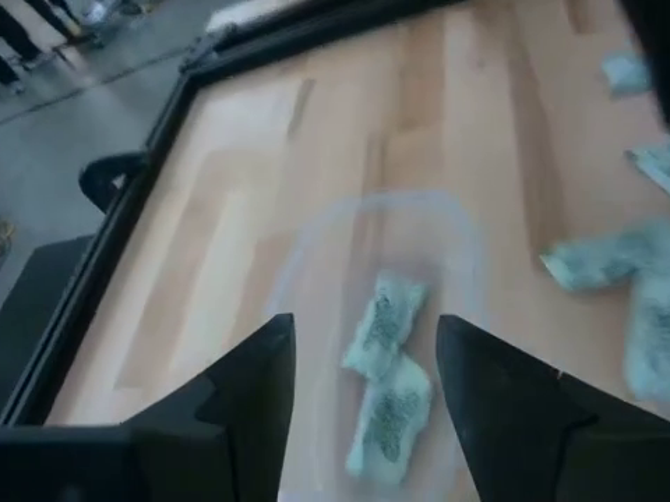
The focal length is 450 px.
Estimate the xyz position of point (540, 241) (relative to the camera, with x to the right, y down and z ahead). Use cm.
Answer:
(10.6, -0.5, 23.4)

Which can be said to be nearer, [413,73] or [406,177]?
[406,177]

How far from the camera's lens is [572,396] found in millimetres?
66

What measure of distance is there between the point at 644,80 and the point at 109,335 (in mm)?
388

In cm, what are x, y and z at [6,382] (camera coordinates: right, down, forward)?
(-127.2, 51.0, 169.9)

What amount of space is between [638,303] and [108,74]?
3.689 meters

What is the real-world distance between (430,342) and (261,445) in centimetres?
16.5

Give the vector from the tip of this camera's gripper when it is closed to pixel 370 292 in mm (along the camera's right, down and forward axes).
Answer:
(12, 3, 149)

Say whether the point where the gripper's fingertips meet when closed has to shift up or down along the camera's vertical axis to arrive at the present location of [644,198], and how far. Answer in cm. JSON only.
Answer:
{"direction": "up", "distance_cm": 4.6}

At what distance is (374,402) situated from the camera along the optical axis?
21.4 cm

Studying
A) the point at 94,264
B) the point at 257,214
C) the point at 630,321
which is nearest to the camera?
the point at 630,321

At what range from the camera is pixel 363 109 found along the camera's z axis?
35.9 centimetres

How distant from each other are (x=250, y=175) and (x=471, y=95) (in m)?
0.179

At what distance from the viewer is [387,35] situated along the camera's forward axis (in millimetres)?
408

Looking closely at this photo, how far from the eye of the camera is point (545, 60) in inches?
12.10

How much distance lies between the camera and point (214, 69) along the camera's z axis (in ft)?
1.588

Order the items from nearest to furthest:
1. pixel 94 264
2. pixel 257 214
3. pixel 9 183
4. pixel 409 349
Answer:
1. pixel 409 349
2. pixel 257 214
3. pixel 94 264
4. pixel 9 183

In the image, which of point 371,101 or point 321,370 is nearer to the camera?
point 321,370

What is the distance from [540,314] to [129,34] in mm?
4057

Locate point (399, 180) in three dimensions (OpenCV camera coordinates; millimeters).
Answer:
(42, -46, 299)

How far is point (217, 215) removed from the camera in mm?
359

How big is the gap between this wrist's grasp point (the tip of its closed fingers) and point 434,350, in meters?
0.124

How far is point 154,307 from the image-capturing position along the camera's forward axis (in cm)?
32.7

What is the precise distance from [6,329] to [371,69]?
2.171 metres

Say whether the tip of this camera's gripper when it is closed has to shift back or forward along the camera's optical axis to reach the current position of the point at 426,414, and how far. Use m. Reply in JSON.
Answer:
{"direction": "forward", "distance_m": 0.092}

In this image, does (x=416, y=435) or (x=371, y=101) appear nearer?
(x=416, y=435)

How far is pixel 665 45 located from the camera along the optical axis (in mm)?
177
